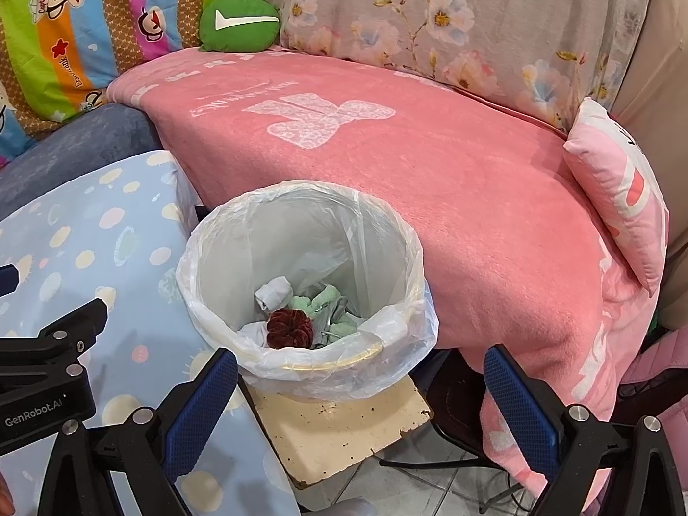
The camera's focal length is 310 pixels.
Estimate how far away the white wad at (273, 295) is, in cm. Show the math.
Physical size ≈ 5.8 cm
Edge pixels: (258, 305), (290, 285)
Size in pixels = √((290 − 258)² + (305 − 285)²) = 38 px
Distance from the camera = focal length × physical size / size in pixels = 310 × 5.8 / 38 = 47.3 cm
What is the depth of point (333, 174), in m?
0.393
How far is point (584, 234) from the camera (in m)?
0.406
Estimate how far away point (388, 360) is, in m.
0.285
